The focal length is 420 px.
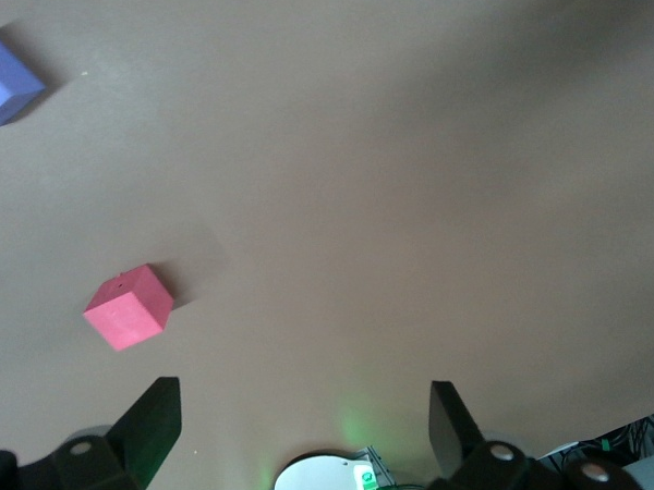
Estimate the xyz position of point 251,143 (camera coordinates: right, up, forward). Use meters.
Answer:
(-0.080, 0.108, 0.447)

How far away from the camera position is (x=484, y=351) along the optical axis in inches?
24.32

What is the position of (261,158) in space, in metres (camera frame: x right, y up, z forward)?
(-0.071, 0.093, 0.455)

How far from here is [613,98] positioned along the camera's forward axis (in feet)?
1.547

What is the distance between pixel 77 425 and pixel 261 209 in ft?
1.354

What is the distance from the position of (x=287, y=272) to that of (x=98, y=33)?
0.310 meters

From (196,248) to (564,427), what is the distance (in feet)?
2.241

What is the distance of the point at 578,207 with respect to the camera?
52.9cm

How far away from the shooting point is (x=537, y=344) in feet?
2.052

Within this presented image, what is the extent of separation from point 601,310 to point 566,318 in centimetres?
5.4

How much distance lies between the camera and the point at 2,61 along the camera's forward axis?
1.204 feet

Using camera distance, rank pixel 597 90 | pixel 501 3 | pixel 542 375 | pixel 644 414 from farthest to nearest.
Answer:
1. pixel 644 414
2. pixel 542 375
3. pixel 597 90
4. pixel 501 3

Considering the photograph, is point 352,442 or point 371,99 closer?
point 371,99

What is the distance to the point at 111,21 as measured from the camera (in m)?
0.385

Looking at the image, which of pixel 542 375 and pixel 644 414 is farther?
pixel 644 414

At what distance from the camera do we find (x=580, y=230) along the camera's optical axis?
54.5 centimetres

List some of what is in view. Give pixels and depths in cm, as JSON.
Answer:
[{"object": "red-pink cube", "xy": [129, 307], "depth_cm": 44.9}]

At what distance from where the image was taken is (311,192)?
0.479m
